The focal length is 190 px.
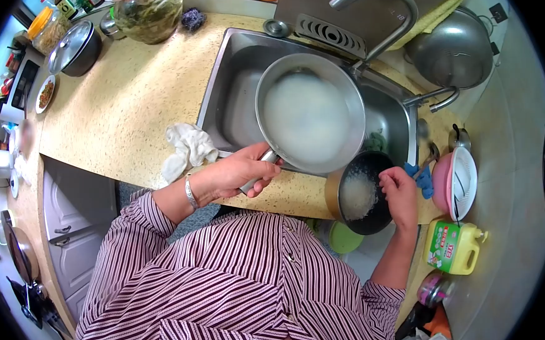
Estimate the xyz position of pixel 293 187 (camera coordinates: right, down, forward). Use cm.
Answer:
(5.4, 4.5, 49.0)

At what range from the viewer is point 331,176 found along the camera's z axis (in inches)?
18.81

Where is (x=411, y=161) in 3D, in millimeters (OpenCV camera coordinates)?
(522, -30, 587)

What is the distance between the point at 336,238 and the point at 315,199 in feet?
2.012

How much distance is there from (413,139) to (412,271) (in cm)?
58.5

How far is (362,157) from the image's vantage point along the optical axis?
503 millimetres

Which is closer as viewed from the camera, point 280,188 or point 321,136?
point 321,136

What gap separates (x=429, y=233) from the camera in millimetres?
578

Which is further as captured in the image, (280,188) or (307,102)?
(280,188)

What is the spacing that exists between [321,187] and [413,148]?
43.3 cm

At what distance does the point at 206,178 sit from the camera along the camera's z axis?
0.288 metres

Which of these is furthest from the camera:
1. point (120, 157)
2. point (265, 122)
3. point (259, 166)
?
point (120, 157)

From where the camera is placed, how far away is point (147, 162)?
1.399 feet

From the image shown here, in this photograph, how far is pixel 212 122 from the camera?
474 millimetres

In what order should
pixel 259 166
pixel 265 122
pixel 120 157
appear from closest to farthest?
pixel 259 166 → pixel 265 122 → pixel 120 157

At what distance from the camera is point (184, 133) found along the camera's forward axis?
1.402 ft

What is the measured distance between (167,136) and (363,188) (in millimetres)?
531

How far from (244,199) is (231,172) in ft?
0.653

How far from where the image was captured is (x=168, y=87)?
433mm

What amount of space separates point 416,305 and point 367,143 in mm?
897

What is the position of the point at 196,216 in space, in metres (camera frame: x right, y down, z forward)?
(-0.498, 0.310, 1.185)

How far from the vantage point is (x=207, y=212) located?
118.5 cm

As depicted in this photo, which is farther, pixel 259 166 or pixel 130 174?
pixel 130 174
